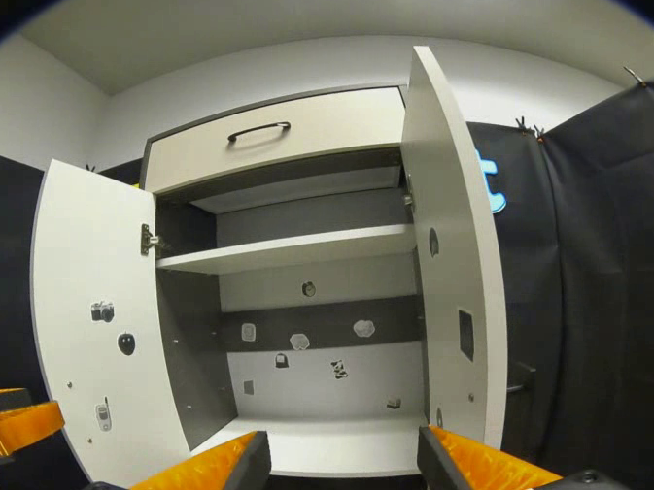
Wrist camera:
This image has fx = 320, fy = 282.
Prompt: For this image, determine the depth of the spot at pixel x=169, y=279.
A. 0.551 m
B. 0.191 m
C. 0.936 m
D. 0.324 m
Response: A.

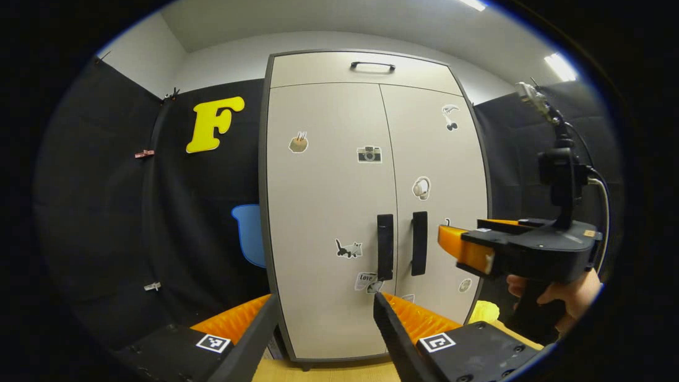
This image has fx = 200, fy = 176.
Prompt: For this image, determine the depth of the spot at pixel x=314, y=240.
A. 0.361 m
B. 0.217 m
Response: A.

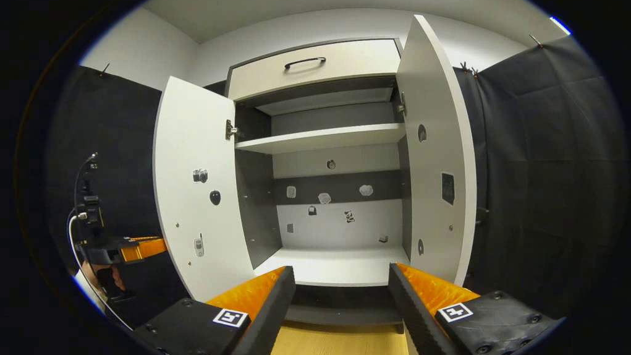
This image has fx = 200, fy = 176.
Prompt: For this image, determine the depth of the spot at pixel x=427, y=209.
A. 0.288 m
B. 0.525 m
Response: A.

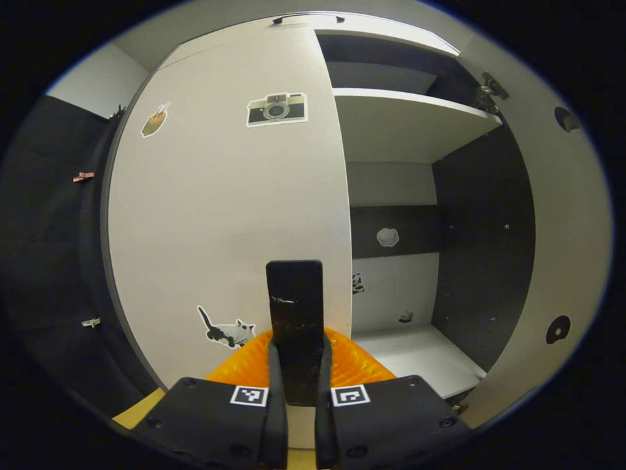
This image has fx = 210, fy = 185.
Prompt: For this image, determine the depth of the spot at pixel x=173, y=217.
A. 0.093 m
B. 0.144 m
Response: B.

